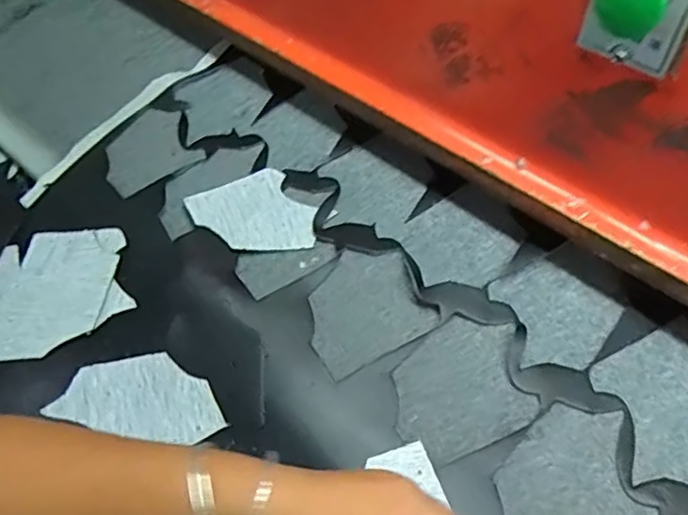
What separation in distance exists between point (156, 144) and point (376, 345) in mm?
328

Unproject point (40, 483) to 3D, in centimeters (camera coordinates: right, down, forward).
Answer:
(-16.4, 12.3, 32.7)

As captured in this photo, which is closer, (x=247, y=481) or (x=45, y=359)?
(x=247, y=481)

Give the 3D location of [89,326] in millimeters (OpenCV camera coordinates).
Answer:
(-222, 60, 529)

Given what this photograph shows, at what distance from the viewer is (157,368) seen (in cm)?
50.6

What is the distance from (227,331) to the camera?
52.0cm

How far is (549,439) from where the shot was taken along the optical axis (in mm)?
470

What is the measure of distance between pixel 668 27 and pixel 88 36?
2.186 ft

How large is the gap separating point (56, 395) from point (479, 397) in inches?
13.41

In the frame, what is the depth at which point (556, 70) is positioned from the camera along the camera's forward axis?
45.9 centimetres

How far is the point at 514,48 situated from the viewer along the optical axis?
471mm

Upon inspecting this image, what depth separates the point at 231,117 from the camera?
2.233ft

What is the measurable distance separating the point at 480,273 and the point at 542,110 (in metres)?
0.150

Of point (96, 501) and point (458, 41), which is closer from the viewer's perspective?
point (96, 501)

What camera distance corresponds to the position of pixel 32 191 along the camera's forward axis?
0.616 m

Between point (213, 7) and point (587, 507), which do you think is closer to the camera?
point (587, 507)

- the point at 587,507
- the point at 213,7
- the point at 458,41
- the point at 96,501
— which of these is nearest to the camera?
the point at 96,501

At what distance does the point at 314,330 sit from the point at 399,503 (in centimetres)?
21.1

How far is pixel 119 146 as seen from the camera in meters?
0.658

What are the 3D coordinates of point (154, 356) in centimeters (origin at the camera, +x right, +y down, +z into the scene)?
(-15.9, 8.3, 51.0)

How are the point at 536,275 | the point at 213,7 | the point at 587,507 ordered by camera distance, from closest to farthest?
the point at 587,507
the point at 536,275
the point at 213,7

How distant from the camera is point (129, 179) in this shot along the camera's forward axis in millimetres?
632

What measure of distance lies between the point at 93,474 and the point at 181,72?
0.507 metres
